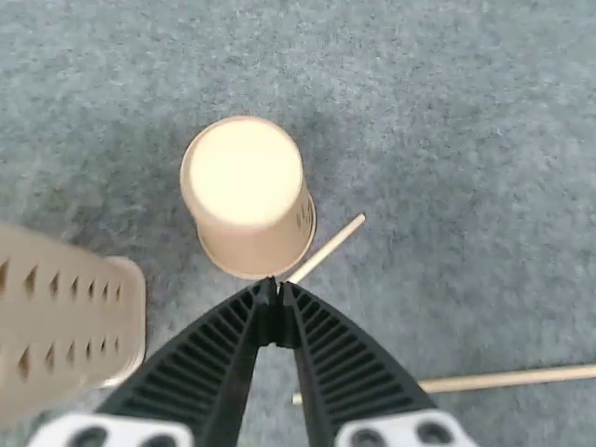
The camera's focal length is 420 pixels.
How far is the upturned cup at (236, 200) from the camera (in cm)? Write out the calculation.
True size ≈ 5.2 cm
Edges: (191, 213), (304, 182)
Size in pixels = √((304 - 191)² + (213 - 182)²) = 117 px
Distance = focal length × true size / size in pixels = 420 × 5.2 / 117 = 18.7 cm
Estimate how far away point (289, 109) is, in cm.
28.7
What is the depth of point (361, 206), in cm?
27.2
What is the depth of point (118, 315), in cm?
22.1
